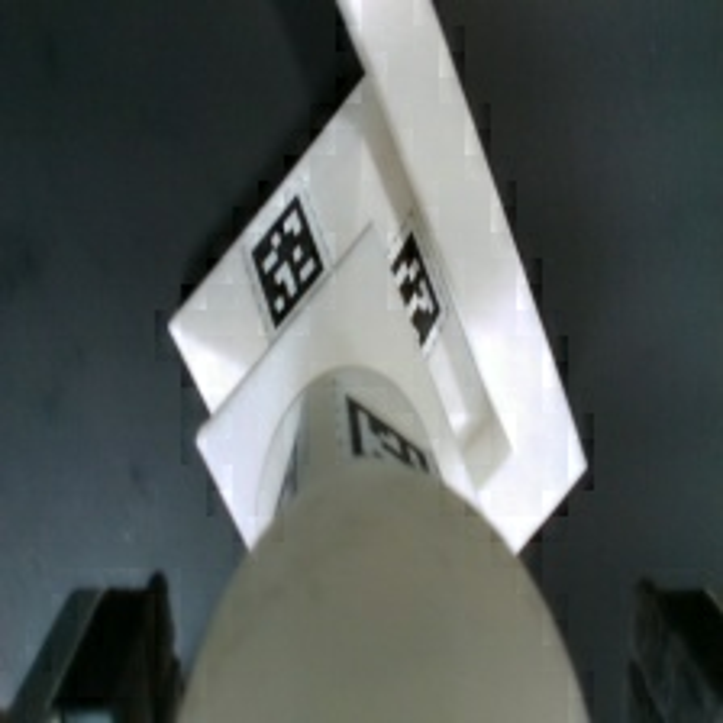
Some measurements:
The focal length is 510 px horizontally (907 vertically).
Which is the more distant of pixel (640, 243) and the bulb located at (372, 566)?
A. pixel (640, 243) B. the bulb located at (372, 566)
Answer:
A. pixel (640, 243)
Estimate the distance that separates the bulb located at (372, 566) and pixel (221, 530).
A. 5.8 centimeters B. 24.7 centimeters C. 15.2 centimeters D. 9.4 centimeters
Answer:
C. 15.2 centimeters
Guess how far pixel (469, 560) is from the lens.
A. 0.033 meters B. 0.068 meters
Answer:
B. 0.068 meters
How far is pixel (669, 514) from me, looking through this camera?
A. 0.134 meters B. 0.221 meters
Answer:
B. 0.221 meters
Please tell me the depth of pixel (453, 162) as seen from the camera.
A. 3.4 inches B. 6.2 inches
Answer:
B. 6.2 inches
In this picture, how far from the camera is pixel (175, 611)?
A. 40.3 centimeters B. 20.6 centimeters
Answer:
B. 20.6 centimeters
